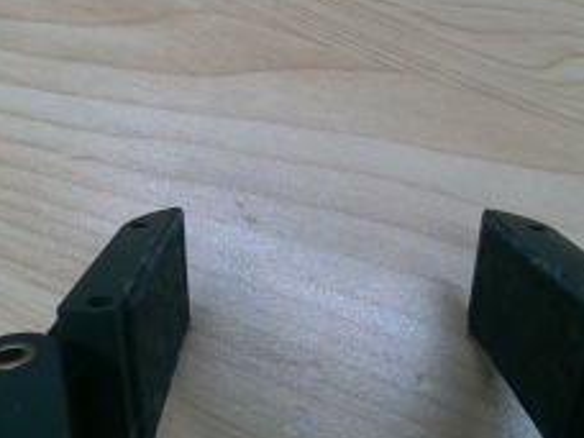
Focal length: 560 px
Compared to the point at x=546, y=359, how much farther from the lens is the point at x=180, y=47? 7.0 cm.
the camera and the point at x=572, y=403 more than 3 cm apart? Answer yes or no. Yes.
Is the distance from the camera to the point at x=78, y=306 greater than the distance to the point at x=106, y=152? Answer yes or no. No.
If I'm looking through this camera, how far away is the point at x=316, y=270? 11.5 cm.
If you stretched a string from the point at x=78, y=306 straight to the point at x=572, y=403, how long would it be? 6.3 cm.
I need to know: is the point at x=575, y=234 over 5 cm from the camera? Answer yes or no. Yes.
